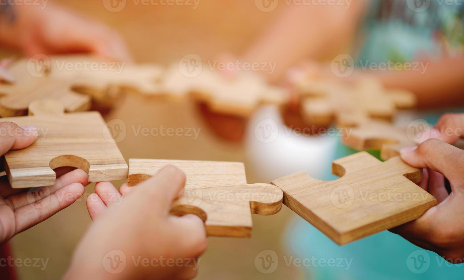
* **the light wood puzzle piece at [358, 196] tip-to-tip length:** 115mm
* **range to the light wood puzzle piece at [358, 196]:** 341mm
